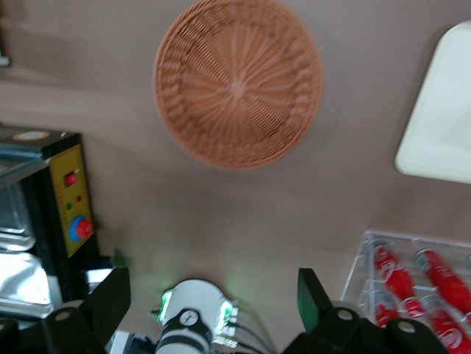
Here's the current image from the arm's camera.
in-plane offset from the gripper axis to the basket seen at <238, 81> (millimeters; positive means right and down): (17, -173)
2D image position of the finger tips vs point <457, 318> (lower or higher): higher
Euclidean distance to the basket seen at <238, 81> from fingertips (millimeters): 438
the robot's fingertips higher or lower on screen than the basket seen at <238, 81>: lower
